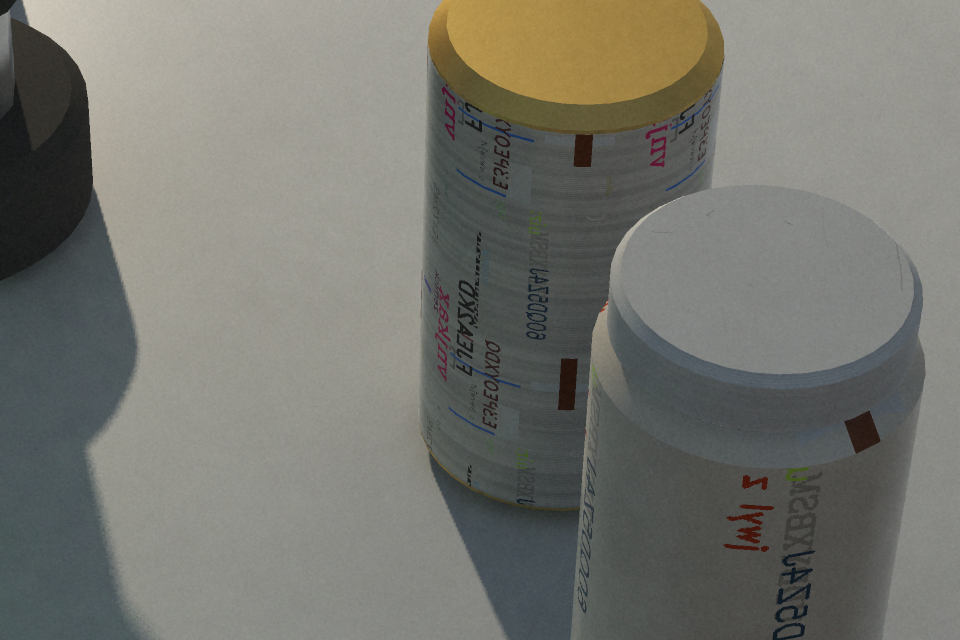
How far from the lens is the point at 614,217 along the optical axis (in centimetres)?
71.4

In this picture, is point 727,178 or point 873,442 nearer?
point 873,442

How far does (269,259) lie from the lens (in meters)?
0.844

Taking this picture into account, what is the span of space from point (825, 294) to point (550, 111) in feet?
0.318

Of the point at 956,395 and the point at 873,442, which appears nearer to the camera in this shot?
the point at 873,442

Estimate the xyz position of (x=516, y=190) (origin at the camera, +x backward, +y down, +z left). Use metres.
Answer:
(-0.710, -0.028, -0.008)

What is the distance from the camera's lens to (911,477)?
31.08 inches

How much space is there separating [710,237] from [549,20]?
0.332ft

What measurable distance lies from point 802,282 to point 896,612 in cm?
15.2

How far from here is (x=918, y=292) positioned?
2.060 ft

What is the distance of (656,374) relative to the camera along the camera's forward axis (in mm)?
617

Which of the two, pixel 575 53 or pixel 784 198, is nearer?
pixel 784 198

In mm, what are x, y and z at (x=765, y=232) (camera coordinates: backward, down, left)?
(-639, -17, -56)

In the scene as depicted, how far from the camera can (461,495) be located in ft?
2.558

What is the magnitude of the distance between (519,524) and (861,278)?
0.168 m

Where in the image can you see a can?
(544, 214)

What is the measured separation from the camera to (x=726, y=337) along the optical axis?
2.016 ft

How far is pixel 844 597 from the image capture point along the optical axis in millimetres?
649
